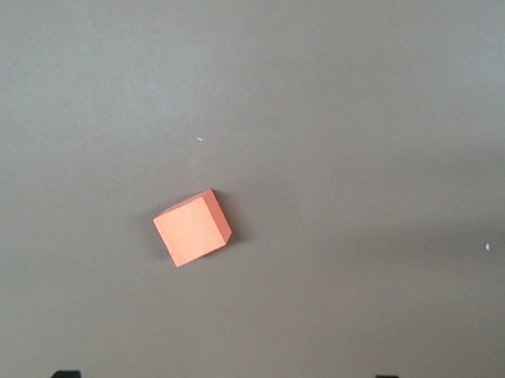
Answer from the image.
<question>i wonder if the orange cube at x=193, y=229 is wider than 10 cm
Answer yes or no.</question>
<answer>no</answer>
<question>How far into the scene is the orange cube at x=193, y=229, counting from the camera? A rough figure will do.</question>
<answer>The depth is 0.53 m.</answer>
